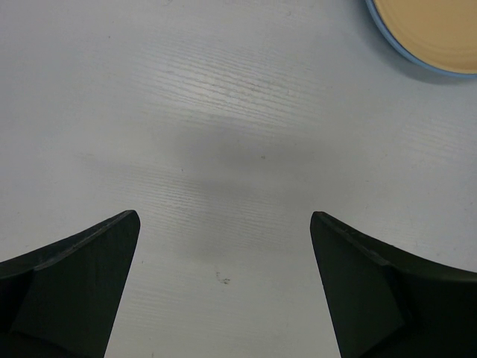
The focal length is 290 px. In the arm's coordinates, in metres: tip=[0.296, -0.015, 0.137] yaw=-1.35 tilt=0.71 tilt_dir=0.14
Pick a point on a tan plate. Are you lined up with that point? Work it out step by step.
Tan plate: pixel (436, 30)
Where the gripper would land, going straight down: (221, 179)
Offset right in the picture: about 0.177 m
Offset up in the picture: about 0.126 m
Picture right, in the arm's axes = (cos(yaw), sin(yaw)) = (cos(-1.35), sin(-1.35)) = (0.219, -0.976)
Picture up, in the arm's axes = (-sin(yaw), cos(yaw)) = (0.976, 0.219)
Move = offset right * picture right + offset up * picture up = 0.177 * (0.219, -0.976) + 0.126 * (0.976, 0.219) = (0.162, -0.145) m
Goal = tip + move = (0.296, -0.015) + (0.162, -0.145) = (0.458, -0.160) m
Distance to move = sqrt(0.162^2 + (-0.145)^2) = 0.217 m
Lined up (within 0.02 m)? 0.217 >= 0.02, so no
